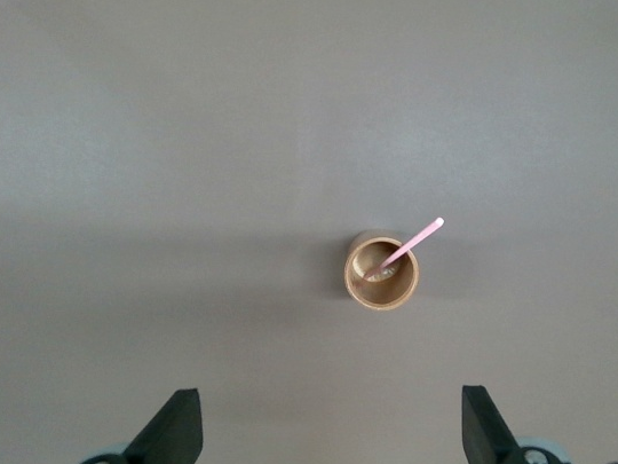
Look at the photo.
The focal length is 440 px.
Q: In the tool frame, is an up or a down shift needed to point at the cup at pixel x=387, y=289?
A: Go down.
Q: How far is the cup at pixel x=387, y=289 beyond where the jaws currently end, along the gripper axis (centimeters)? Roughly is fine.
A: Approx. 39 centimeters.
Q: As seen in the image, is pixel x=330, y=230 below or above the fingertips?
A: Pixel x=330, y=230 appears above the fingertips in the image.
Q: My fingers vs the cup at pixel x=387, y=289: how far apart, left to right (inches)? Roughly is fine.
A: Estimate: 2 inches right.
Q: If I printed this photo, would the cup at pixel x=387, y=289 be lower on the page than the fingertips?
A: No.
